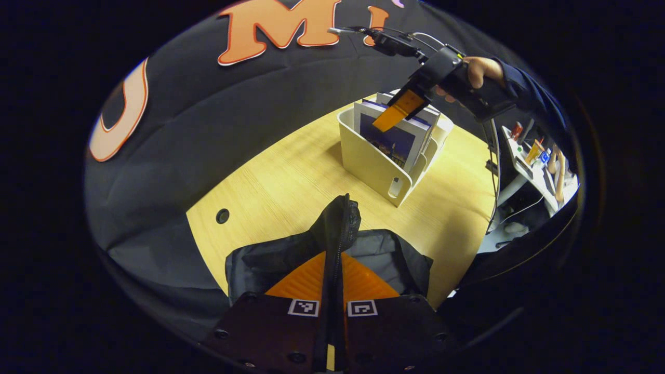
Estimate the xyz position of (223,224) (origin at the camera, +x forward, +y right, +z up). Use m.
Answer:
(0.399, -0.313, -0.112)

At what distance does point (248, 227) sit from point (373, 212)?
33.0cm

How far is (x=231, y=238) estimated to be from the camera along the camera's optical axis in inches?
14.71

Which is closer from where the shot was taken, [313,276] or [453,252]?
[313,276]

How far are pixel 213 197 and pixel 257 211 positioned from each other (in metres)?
0.20

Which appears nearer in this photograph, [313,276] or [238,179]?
[313,276]

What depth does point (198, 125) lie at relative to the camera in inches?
11.60

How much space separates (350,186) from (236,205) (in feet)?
1.11

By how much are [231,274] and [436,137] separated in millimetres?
669

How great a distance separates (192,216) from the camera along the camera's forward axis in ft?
1.38

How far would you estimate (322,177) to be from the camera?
1.521 feet

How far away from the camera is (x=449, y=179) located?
42.8 centimetres

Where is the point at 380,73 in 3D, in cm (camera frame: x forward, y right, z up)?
(59.3, 23.7, 65.1)

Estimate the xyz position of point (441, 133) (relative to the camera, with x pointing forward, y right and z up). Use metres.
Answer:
(0.383, 0.323, 0.192)

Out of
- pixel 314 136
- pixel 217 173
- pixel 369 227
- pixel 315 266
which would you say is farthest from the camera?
pixel 314 136

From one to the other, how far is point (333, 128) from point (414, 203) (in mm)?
420

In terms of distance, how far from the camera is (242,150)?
47.5cm

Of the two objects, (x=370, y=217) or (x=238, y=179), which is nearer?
(x=370, y=217)

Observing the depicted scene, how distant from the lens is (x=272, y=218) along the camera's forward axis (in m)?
0.40

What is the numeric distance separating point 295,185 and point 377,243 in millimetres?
278

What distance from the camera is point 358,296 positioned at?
74mm

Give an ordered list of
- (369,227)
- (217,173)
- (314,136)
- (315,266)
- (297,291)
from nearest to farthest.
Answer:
1. (297,291)
2. (315,266)
3. (369,227)
4. (217,173)
5. (314,136)

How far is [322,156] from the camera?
51.0cm
